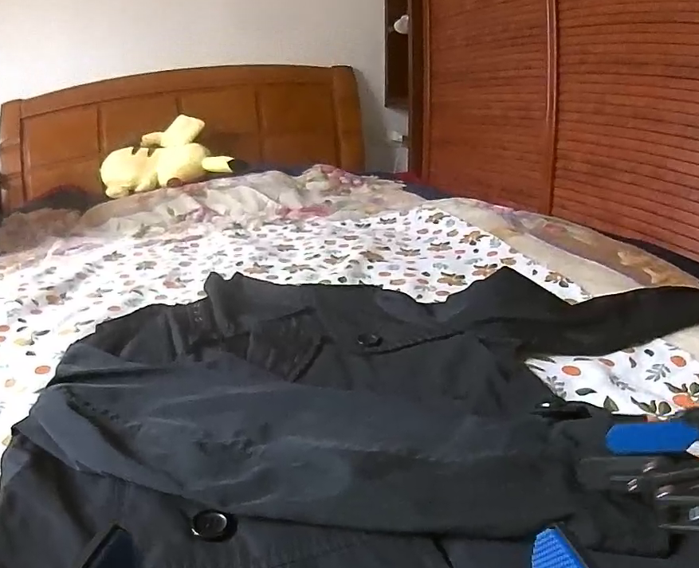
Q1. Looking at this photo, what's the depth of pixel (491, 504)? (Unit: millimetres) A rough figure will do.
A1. 243

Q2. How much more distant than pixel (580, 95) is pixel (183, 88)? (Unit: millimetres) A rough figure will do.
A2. 745

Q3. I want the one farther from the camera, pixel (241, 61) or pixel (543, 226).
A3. pixel (241, 61)

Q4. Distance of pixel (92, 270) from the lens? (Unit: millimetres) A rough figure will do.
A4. 869

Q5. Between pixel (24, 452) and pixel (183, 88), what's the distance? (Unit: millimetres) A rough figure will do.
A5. 1811

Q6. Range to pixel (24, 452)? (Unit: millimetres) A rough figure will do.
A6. 299

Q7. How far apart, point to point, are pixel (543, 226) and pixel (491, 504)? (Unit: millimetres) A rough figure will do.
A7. 782

